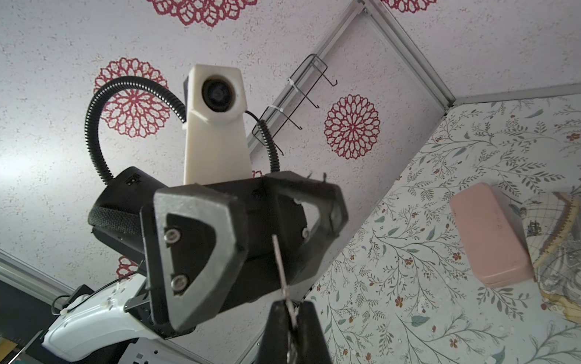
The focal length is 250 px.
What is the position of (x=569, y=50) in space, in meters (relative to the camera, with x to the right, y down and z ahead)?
(0.485, -0.215, 0.415)

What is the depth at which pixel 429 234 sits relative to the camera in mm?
491

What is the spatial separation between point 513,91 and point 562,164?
263mm

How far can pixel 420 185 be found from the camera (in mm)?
586

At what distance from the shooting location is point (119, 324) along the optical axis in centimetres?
27.0

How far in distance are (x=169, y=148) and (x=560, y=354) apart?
0.739m

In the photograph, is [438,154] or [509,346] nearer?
[509,346]

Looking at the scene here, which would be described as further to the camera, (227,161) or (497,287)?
(497,287)

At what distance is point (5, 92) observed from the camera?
53.7cm

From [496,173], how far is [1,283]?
3.670 feet

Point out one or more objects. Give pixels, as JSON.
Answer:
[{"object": "key", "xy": [280, 262]}]

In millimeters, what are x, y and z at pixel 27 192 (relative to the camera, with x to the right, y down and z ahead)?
(-611, 21, 584)

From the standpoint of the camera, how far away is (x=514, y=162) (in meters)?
0.433

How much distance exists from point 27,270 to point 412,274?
34.83 inches

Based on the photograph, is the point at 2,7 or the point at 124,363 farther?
the point at 2,7

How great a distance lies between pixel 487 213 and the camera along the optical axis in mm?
387

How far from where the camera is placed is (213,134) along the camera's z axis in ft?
0.541

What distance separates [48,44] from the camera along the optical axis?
1.749 feet
